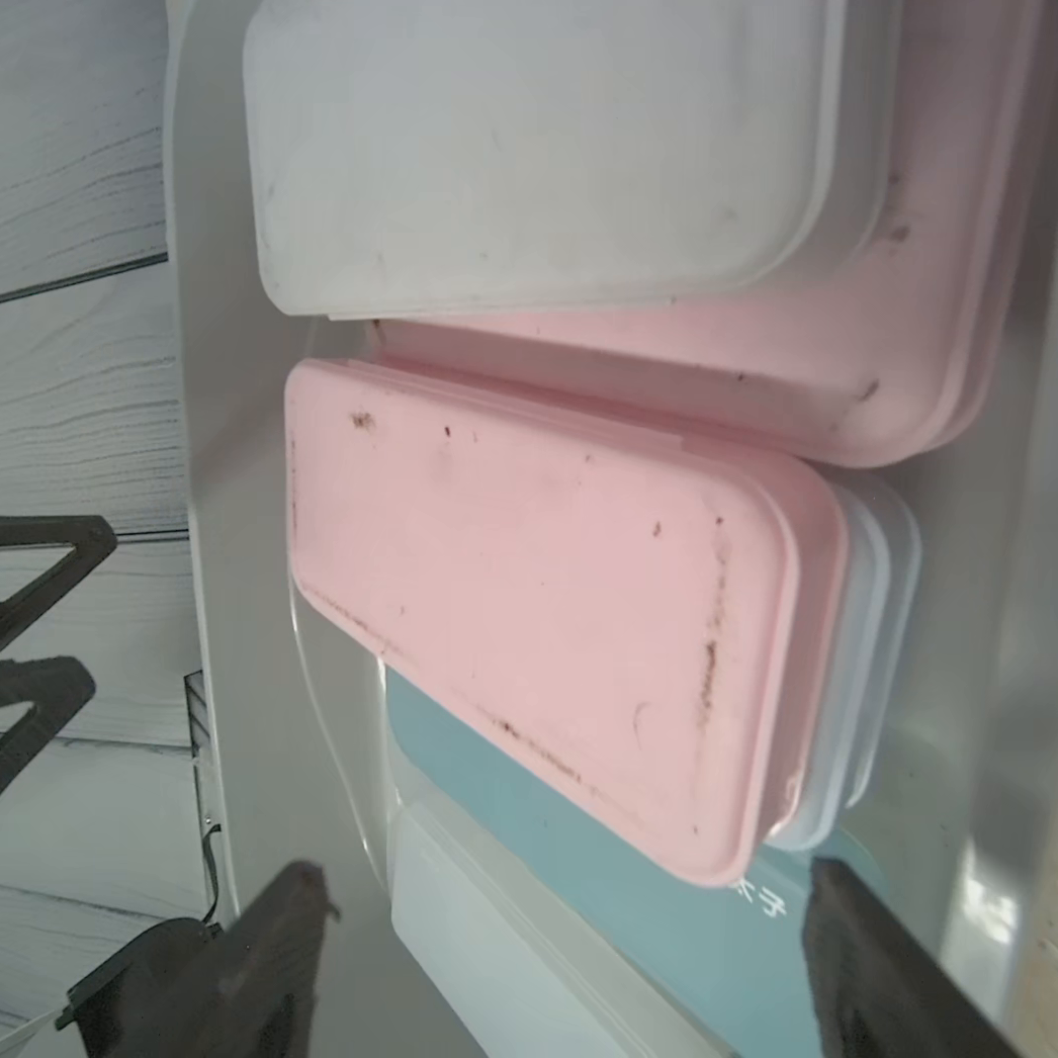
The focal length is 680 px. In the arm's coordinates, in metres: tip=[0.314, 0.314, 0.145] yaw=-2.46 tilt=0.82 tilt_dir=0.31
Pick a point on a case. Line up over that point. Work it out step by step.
Case: pixel (556, 603)
Where the gripper would land: (779, 714)
Error right in the image ≈ -0.056 m
Error up in the image ≈ 0.008 m
Image right, in the arm's axes = (cos(yaw), sin(yaw)) = (cos(-2.46), sin(-2.46)) = (-0.777, -0.630)
Image up, in the arm's axes = (-sin(yaw), cos(yaw)) = (0.630, -0.777)
Move = error right · image right + error up · image up = -0.056 · (-0.777, -0.630) + 0.008 · (0.630, -0.777) = (0.049, 0.029) m
Goal = tip + move = (0.314, 0.314) + (0.049, 0.029) = (0.363, 0.343) m
Distance to move = √(0.049² + 0.029²) = 0.057 m
Already lined up (within 0.02 m)? 0.057 ≥ 0.02, so no
